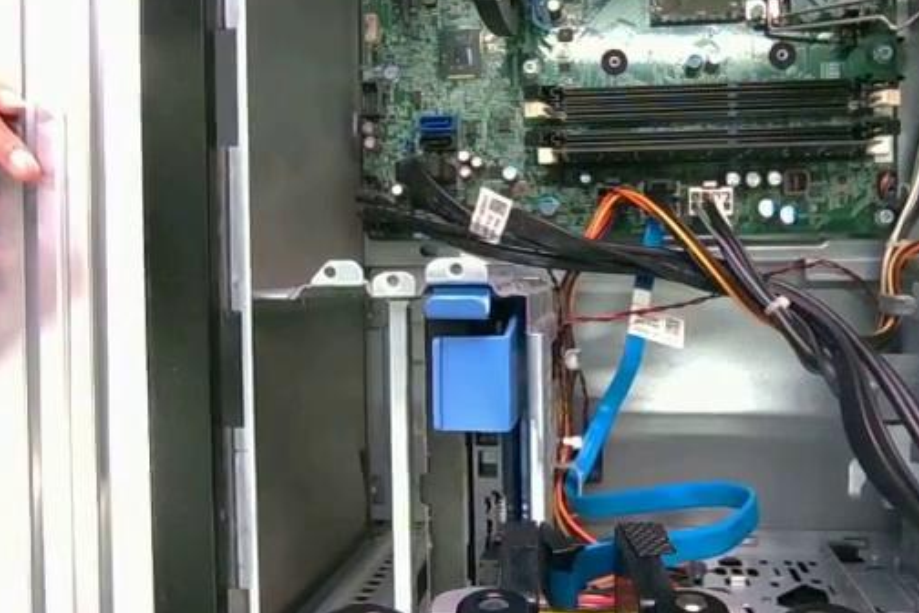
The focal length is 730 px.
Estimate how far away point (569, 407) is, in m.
0.288
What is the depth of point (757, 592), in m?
0.304
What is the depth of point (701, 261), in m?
0.280
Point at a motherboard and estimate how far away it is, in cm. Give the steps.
Location: (657, 11)
Edge pixels: (363, 28), (897, 35)
Size in the image = √((897 - 363)² + (35 - 28)²) = 534 px
True size ≈ 24.6 cm
Depth = focal length · true size / size in the image = 730 · 24.6 / 534 = 33.6 cm
